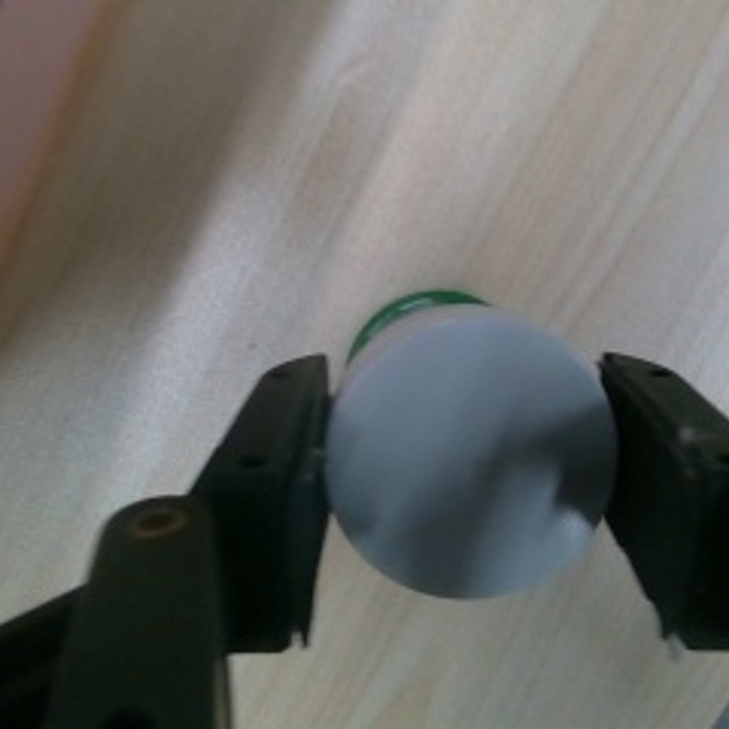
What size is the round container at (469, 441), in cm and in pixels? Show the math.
Actual size ≈ 4.0 cm
Opposite edges: (338, 394), (599, 516)
Size in the image = sqrt((599 - 338)^2 + (516 - 394)^2) = 288 px
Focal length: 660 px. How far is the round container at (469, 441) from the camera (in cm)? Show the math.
Depth = focal length * actual size / size in the image = 660 * 4.0 / 288 = 9.2 cm
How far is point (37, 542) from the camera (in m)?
0.14
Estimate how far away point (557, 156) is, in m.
0.14
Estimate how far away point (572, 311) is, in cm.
14.4
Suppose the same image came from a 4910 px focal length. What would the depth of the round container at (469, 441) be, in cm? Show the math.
Depth = focal length * actual size / size in the image = 4910 * 4.0 / 288 = 68.2 cm
